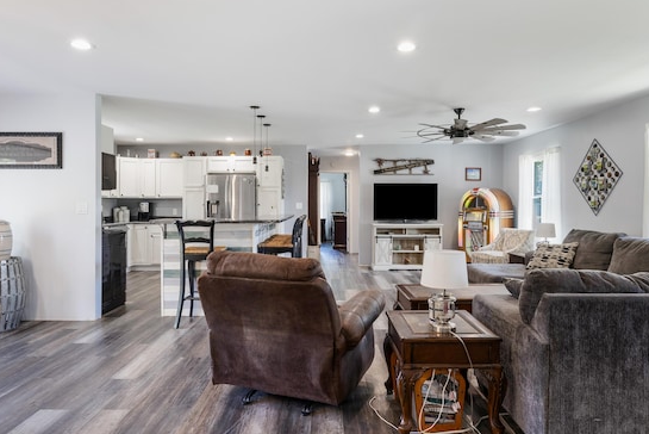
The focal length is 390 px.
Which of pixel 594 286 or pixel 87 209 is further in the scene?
pixel 87 209

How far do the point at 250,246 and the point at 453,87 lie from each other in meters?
2.77

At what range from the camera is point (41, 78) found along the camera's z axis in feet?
11.7

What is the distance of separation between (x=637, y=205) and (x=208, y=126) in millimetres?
5573

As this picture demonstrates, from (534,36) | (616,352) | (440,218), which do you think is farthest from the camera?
(440,218)

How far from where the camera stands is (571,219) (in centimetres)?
572

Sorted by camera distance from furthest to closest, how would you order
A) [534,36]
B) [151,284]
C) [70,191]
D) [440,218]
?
[440,218] > [151,284] > [70,191] > [534,36]

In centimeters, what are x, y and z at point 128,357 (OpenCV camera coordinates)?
(-163, 116, 327)

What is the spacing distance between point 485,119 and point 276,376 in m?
4.64

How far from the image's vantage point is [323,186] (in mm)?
12699

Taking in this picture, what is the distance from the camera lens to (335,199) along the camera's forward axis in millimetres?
12787

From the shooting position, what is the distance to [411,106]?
4763 mm

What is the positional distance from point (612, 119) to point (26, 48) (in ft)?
19.7

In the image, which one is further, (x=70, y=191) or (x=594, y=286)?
(x=70, y=191)

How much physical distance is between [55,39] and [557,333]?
3605 mm

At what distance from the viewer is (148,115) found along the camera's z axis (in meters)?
5.11

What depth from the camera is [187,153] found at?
7.67m

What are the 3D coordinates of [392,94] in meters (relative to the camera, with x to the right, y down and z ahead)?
(0.73, -1.31, 4.22)

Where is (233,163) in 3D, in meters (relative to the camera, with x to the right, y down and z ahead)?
(-1.67, -0.98, 7.22)

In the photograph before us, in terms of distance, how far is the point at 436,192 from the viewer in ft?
25.6

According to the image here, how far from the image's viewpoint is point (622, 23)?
255 centimetres

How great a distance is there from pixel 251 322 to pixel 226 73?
7.47ft

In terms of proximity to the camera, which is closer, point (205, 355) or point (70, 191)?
point (205, 355)
